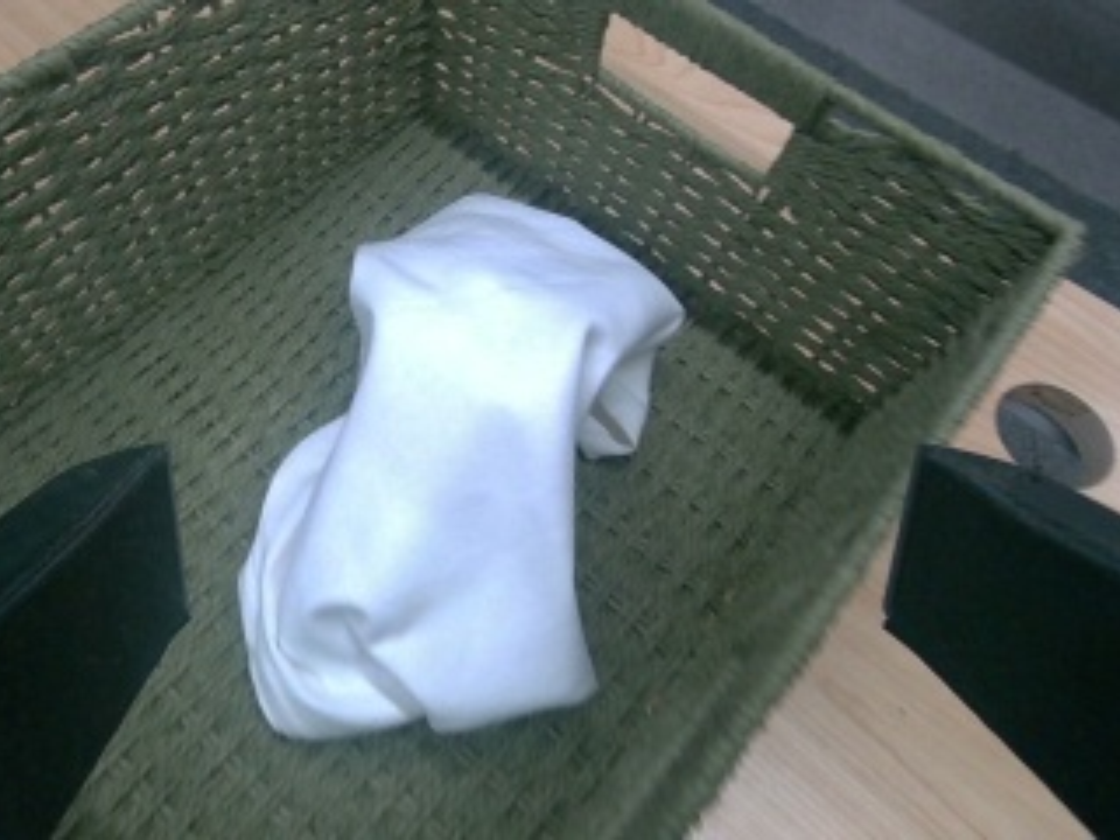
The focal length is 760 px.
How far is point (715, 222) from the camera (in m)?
0.302
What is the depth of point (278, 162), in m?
0.320
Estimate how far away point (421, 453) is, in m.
0.220
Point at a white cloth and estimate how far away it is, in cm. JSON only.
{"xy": [404, 586], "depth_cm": 21.6}
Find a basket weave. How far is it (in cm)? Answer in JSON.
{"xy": [40, 292], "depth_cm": 26.3}
